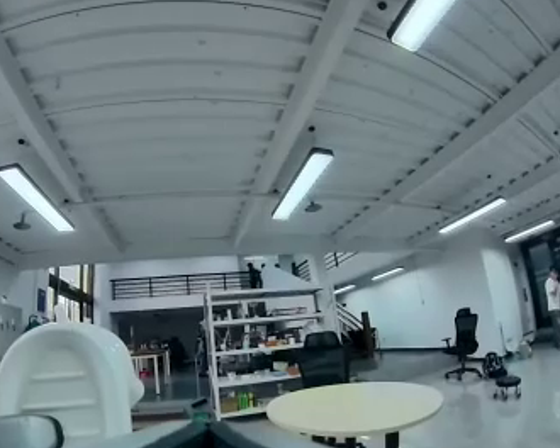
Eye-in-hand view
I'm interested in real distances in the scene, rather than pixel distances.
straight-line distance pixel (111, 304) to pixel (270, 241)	141.2 inches.
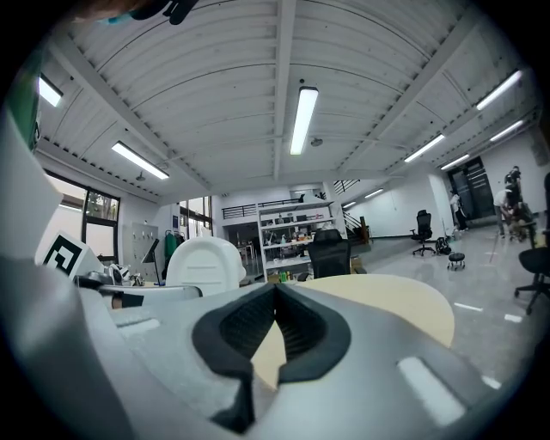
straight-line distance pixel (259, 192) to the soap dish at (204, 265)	190.5 inches.
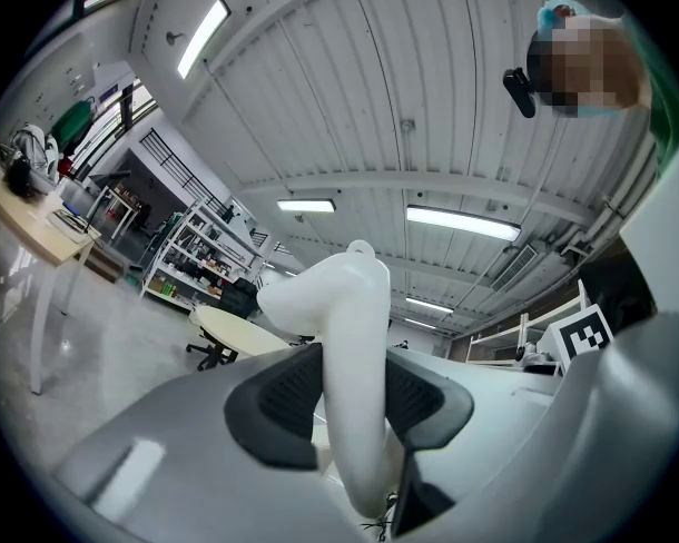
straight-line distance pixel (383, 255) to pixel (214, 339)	125.1 inches.
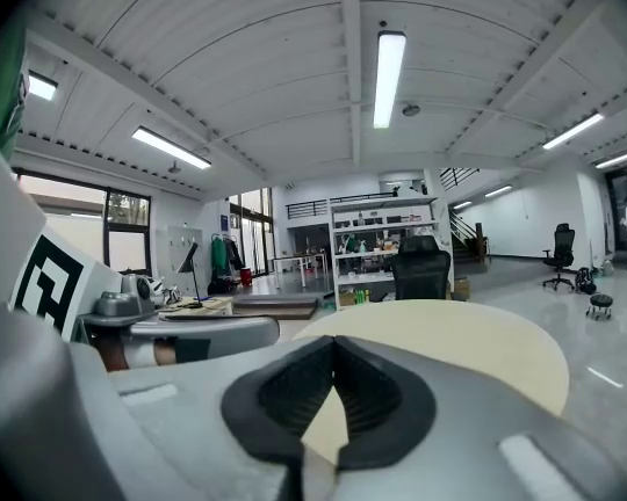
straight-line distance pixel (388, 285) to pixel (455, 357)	113.7 inches.
